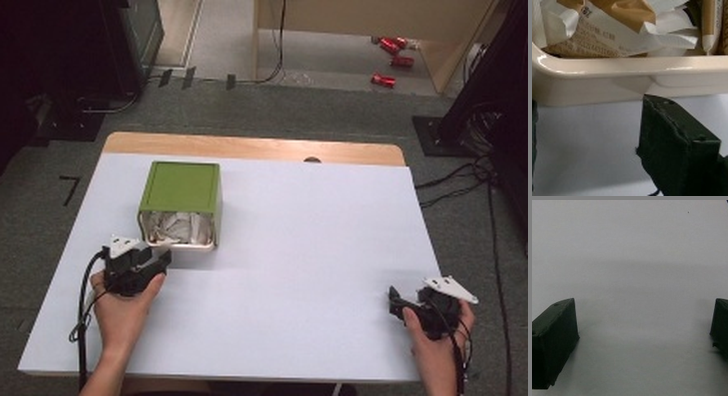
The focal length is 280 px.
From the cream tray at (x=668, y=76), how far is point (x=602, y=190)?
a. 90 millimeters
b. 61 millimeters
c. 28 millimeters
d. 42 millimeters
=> b. 61 millimeters
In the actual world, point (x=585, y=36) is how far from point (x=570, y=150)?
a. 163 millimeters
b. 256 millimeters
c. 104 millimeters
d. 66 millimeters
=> d. 66 millimeters
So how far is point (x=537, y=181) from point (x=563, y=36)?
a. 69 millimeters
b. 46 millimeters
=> a. 69 millimeters
